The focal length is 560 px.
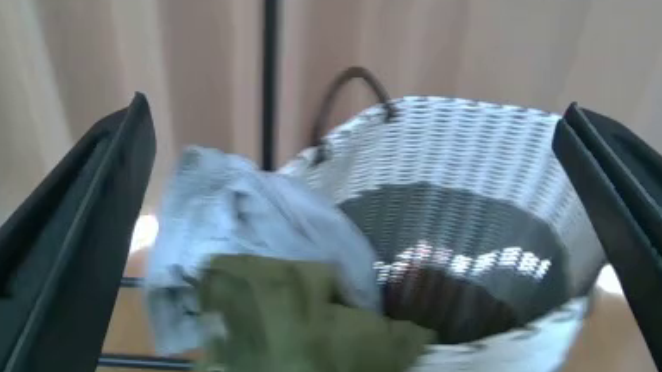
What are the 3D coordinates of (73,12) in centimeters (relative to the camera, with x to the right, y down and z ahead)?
(-37.8, -25.4, 80.0)

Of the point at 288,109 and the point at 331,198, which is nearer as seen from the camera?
the point at 331,198

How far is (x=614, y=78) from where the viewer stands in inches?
33.81

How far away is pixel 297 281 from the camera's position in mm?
372

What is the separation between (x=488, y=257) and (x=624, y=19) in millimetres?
395

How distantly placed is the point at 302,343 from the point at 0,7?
74.9 cm

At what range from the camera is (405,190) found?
818 millimetres

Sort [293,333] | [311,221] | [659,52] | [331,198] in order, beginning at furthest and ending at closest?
[659,52], [331,198], [311,221], [293,333]

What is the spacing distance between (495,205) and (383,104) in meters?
0.25

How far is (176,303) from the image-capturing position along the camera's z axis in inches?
19.91

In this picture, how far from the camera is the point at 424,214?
0.85m

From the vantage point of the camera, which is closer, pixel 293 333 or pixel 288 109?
pixel 293 333

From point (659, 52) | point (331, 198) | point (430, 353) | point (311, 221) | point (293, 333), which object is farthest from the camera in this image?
point (659, 52)

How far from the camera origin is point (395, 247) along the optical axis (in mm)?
877

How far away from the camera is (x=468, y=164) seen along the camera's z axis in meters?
0.79

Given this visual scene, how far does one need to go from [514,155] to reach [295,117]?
34.1 centimetres

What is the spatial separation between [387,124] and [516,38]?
0.26m

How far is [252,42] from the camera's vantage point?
84.0cm

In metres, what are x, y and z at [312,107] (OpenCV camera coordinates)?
(-0.028, -0.126, 0.893)

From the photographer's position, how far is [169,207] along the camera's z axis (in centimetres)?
47.4

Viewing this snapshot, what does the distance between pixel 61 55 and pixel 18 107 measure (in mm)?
160

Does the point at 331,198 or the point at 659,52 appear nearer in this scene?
the point at 331,198

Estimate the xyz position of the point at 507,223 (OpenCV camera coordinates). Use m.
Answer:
(0.255, 0.052, 0.825)
